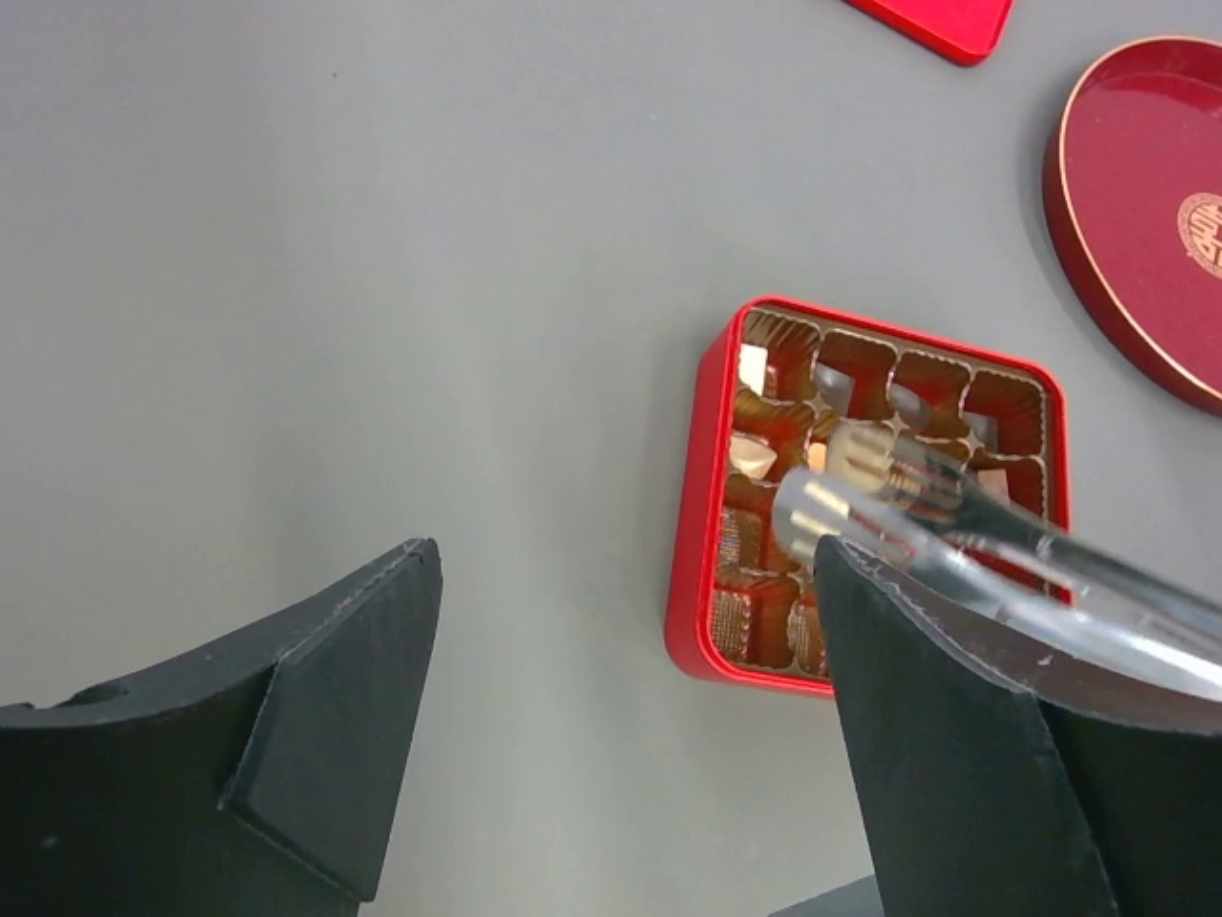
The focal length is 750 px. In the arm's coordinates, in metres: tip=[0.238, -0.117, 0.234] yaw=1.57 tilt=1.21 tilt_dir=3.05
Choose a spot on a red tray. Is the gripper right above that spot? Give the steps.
Red tray: pixel (760, 587)
Where the gripper would land: (528, 649)
Offset right in the picture ≈ 0.108 m
Offset up in the picture ≈ 0.029 m
Picture right, in the arm's axes = (cos(yaw), sin(yaw)) = (cos(1.57), sin(1.57)) = (0.001, 1.000)
Picture up, in the arm's axes = (-sin(yaw), cos(yaw)) = (-1.000, 0.001)
Move = offset right × picture right + offset up × picture up = 0.108 × (0.001, 1.000) + 0.029 × (-1.000, 0.001) = (-0.029, 0.108) m
Goal = tip + move = (0.238, -0.117) + (-0.029, 0.108) = (0.209, -0.009) m
Distance to move = √((-0.029)² + 0.108²) = 0.112 m
Lined up (within 0.02 m)? 0.112 ≥ 0.02, so no
